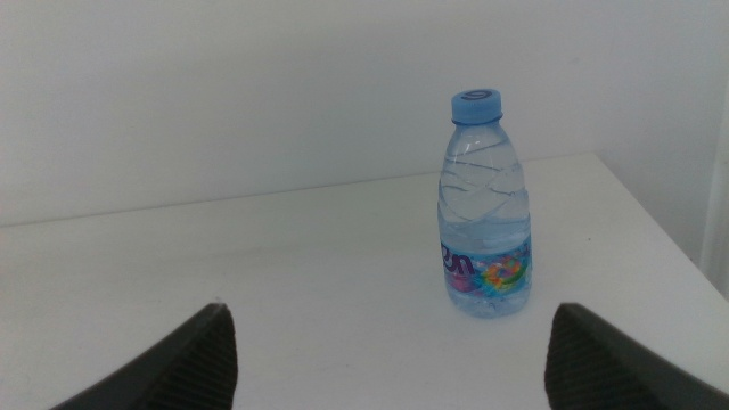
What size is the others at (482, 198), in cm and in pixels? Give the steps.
Real span ≈ 16.0 cm
Edges: (477, 89), (488, 316)
Apparent span = sqrt((488 - 477)^2 + (316 - 89)^2) = 227 px
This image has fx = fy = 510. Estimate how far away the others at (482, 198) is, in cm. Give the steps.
Distance from the camera = focal length * real span / apparent span = 510 * 16.0 / 227 = 35.9 cm
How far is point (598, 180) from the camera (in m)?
0.547
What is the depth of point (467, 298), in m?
0.369
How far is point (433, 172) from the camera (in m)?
0.630
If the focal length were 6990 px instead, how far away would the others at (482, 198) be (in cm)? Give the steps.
Distance from the camera = focal length * real span / apparent span = 6990 * 16.0 / 227 = 492.7 cm
